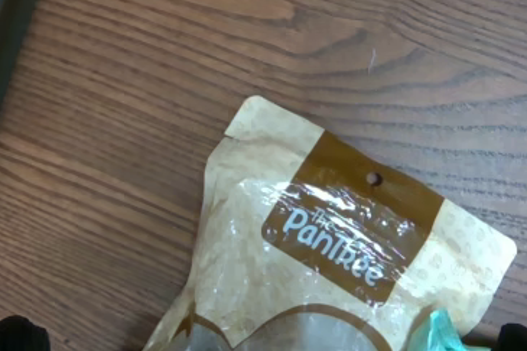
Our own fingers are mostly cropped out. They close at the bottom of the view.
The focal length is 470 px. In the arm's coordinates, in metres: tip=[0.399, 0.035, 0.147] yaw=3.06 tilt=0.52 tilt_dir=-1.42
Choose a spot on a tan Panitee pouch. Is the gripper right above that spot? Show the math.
Tan Panitee pouch: pixel (338, 250)
Spot straight below the gripper: (298, 262)
Gap right in the picture ≈ 0.020 m
Gap up in the picture ≈ 0.006 m
Picture right, in the arm's axes = (cos(yaw), sin(yaw)) = (cos(3.06), sin(3.06)) = (-0.997, 0.082)
Picture up, in the arm's axes = (-sin(yaw), cos(yaw)) = (-0.082, -0.997)
Move = gap right · picture right + gap up · picture up = 0.020 · (-0.997, 0.082) + 0.006 · (-0.082, -0.997) = (-0.020, -0.004) m
Target = tip + move = (0.399, 0.035) + (-0.020, -0.004) = (0.379, 0.031) m
Distance to move = √((-0.020)² + (-0.004)²) = 0.02040 m
Lined up (within 0.02 m)? 0.02040 ≥ 0.02, so no
